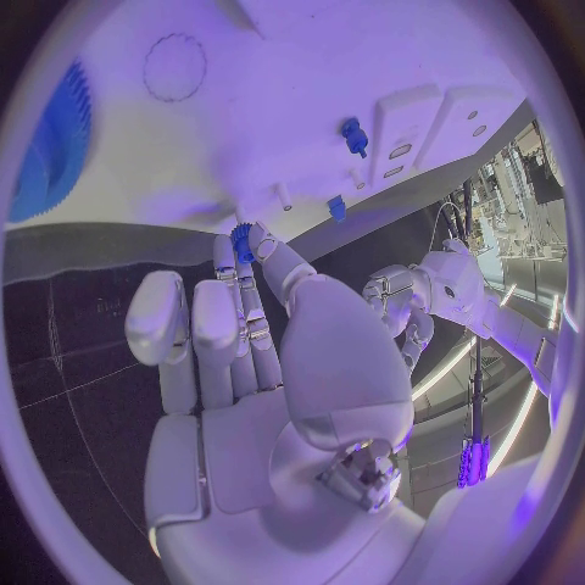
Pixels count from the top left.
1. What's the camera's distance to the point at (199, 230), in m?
0.142 m
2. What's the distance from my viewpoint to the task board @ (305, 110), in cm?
6.9 cm
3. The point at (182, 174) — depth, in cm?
7.6 cm
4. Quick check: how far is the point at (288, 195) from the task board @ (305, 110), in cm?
6.3 cm
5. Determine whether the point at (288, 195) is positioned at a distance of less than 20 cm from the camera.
yes
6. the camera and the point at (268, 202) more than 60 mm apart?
yes
